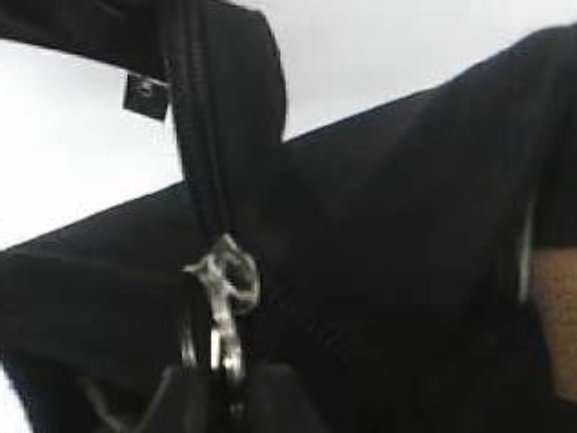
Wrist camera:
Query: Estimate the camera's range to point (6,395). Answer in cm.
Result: 32.4 cm
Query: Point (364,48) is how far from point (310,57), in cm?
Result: 2.0 cm
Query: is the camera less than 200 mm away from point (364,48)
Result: no
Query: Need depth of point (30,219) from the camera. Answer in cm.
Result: 32.6 cm
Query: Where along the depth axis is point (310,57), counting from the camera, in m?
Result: 0.325 m
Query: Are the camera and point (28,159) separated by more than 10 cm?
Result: yes
